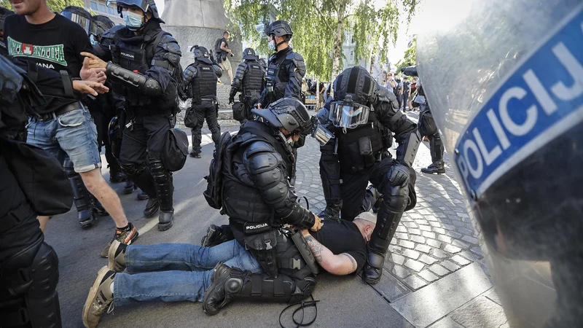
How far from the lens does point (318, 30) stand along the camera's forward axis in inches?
448

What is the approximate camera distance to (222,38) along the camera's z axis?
915cm

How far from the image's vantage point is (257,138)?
2.02 m

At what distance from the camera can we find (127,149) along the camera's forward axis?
3078 mm

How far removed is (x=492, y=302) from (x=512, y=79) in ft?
6.88

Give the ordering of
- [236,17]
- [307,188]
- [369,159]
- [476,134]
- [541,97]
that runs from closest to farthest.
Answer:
[541,97], [476,134], [369,159], [307,188], [236,17]

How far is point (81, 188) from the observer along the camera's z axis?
3088 millimetres

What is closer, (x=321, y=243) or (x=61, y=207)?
(x=61, y=207)

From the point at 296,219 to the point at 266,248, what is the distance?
0.98 feet

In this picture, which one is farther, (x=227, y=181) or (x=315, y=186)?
(x=315, y=186)

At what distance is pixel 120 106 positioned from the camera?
327 centimetres

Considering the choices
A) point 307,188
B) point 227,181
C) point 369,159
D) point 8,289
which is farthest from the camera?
point 307,188

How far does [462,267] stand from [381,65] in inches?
475

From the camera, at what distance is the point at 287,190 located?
1989mm

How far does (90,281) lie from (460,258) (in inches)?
123

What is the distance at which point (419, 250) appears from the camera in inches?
109

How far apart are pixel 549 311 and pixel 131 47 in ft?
11.4

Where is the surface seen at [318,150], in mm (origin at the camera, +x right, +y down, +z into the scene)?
(630, -311, 6730)

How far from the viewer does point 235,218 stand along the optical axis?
2.15 meters

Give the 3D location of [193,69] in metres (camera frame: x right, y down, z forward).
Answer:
(-1.88, -1.81, 5.59)

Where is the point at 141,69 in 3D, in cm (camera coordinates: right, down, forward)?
(-150, -94, 292)

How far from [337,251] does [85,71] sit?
94.8 inches

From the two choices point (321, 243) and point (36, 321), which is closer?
point (36, 321)
